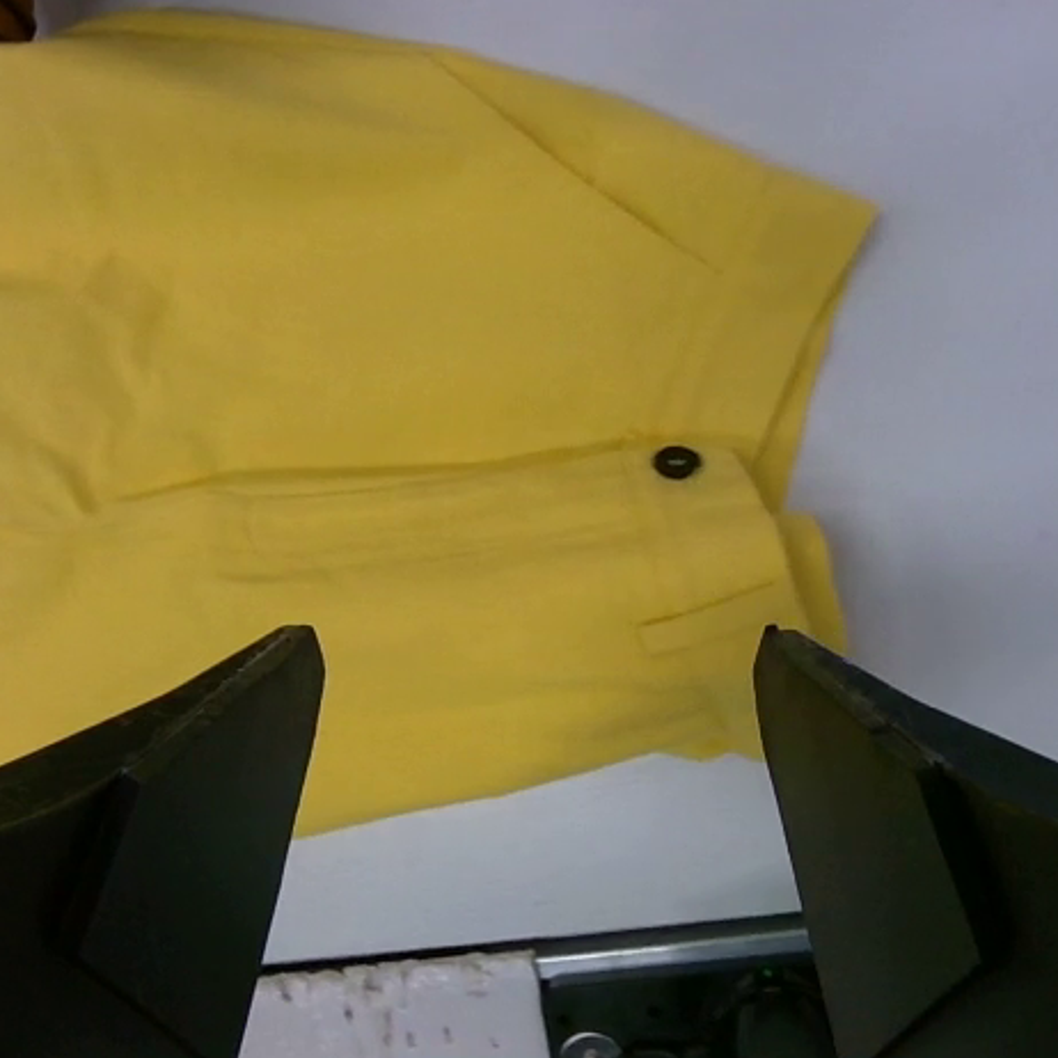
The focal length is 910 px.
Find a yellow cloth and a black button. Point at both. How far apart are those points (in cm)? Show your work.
Yellow cloth: at (223, 328), depth ≈ 37.9 cm
Black button: at (674, 461), depth ≈ 34.8 cm
Offset across the image ≈ 19.4 cm
Depth offset = 37.9 - 34.8 = 3.1 cm
Total distance = √(offset across the image² + depth offset²) = √(19.4² + 3.1²) = 19.6 cm
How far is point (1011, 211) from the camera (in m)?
0.343
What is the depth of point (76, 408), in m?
0.389
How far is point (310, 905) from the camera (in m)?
0.401
